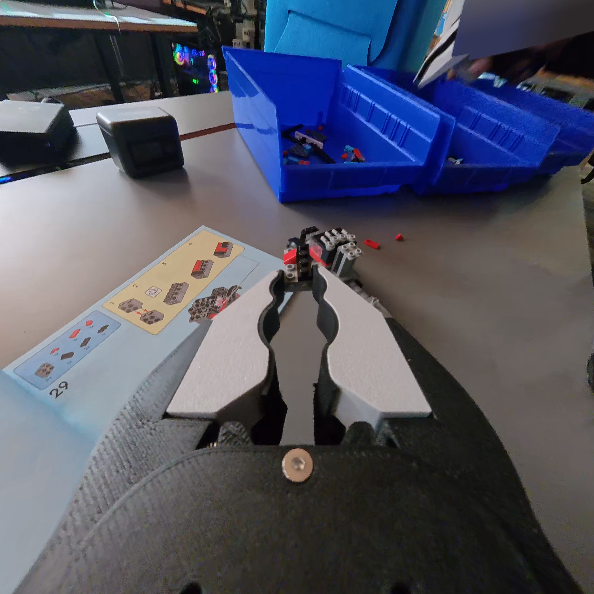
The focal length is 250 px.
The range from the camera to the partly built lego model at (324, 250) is 20.6cm.
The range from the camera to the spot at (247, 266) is 24.1cm.
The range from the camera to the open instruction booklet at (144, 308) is 19.7cm.
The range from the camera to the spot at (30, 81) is 229.0cm.
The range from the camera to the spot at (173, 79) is 284.6cm.
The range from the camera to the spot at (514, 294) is 27.2cm.
